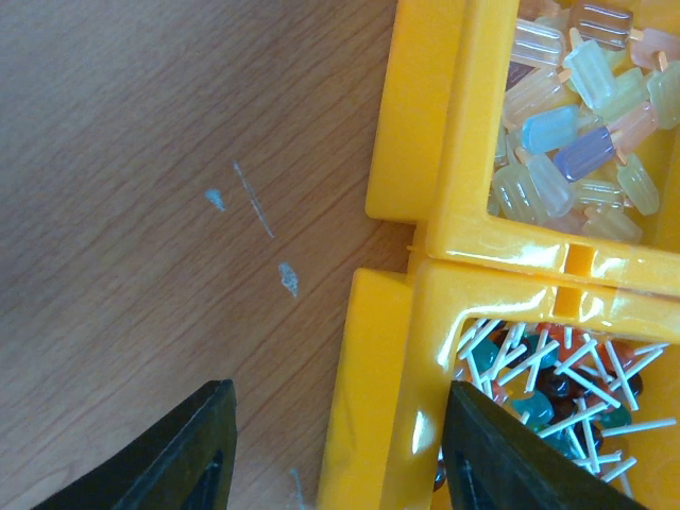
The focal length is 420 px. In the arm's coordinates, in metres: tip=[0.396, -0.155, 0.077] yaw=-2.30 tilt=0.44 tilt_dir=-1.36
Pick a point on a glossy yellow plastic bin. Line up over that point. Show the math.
Glossy yellow plastic bin: at (440, 50)
Spot straight below the gripper: (294, 334)
Offset right in the image ≈ 0.031 m
Offset up in the image ≈ 0.087 m
Image right, in the arm's axes = (cos(yaw), sin(yaw)) = (cos(-2.30), sin(-2.30)) = (-0.666, -0.746)
Image up, in the arm's axes = (-sin(yaw), cos(yaw)) = (0.746, -0.666)
Move = offset right × image right + offset up × image up = 0.031 × (-0.666, -0.746) + 0.087 × (0.746, -0.666) = (0.044, -0.081) m
Goal = tip + move = (0.396, -0.155) + (0.044, -0.081) = (0.440, -0.236) m
Length of the move = √(0.044² + (-0.081)²) = 0.092 m
Lined up already (within 0.02 m)? 0.092 ≥ 0.02, so no
